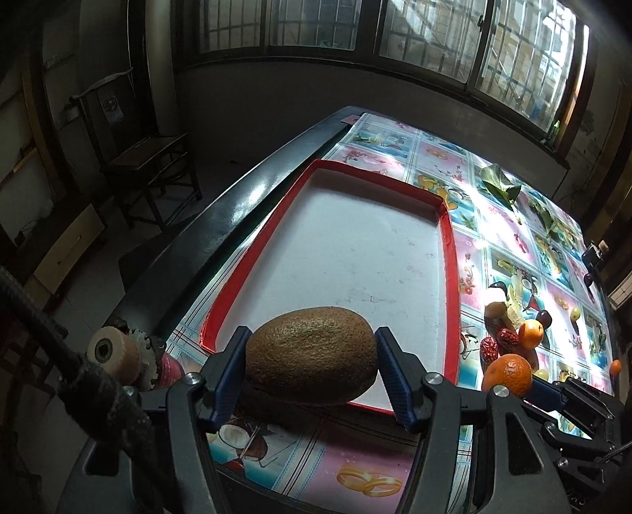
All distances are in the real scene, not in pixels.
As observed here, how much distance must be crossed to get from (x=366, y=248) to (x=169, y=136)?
137.1 centimetres

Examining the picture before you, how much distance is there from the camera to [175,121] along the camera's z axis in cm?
133.6

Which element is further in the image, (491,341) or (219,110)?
(219,110)

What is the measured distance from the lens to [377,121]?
0.521 metres

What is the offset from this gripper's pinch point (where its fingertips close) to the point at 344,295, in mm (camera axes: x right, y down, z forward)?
(29, -8, 96)

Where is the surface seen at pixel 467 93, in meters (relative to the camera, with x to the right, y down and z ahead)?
(0.822, -0.927, 0.852)

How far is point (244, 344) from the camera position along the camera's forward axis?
0.330ft

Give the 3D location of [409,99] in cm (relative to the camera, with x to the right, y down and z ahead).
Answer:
(50.0, -88.3, 98.1)

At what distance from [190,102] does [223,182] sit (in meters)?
0.695

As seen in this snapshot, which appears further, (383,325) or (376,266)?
(376,266)

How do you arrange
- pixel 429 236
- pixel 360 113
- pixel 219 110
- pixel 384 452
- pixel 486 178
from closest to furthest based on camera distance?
pixel 384 452, pixel 429 236, pixel 486 178, pixel 360 113, pixel 219 110

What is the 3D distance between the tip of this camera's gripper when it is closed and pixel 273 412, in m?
0.086

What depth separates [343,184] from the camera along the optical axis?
0.329 m

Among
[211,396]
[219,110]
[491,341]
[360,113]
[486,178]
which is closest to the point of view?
[211,396]

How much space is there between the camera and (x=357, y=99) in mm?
1082

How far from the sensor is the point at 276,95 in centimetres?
119.3

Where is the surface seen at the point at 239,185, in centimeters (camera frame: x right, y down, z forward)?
(-10.4, -11.5, 31.8)

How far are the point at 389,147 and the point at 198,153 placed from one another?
5.755 feet

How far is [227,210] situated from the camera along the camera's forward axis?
0.930 ft

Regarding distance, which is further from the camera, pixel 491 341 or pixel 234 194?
pixel 234 194

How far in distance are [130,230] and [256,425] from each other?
1565 mm

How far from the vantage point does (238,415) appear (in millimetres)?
156

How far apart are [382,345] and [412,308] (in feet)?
0.471

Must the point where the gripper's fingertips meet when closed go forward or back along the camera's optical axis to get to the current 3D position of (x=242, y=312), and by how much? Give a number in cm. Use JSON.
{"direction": "forward", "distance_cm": 7.4}

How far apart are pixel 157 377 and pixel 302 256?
17.8cm

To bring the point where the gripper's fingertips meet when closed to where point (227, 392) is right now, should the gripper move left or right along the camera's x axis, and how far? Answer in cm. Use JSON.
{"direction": "left", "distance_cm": 3.0}

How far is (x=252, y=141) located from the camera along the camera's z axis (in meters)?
1.478
